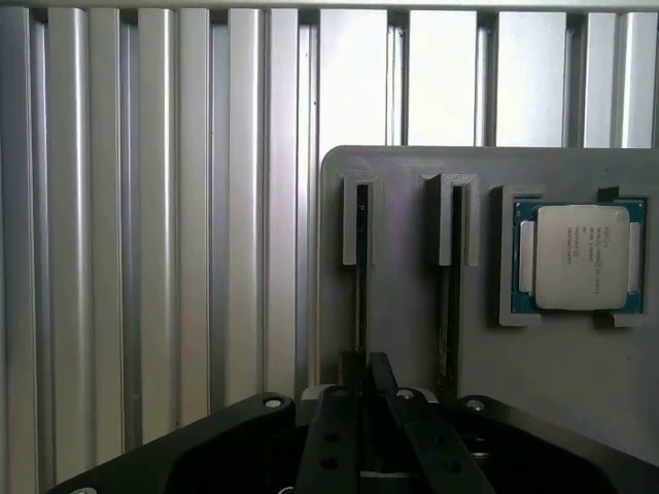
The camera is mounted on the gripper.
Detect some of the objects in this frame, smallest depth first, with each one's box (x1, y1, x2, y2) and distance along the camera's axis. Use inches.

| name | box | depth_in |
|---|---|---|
| silver CPU processor | [519, 205, 640, 311] | 6.3 |
| gray plastic tray | [318, 147, 659, 464] | 6.9 |

